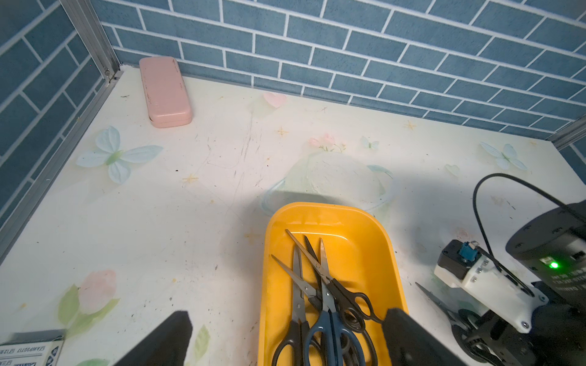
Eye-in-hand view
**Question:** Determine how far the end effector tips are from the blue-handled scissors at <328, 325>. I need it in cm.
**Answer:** 17.6

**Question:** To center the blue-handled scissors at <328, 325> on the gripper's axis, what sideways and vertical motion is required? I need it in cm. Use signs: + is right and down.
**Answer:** [4.8, 14.6]

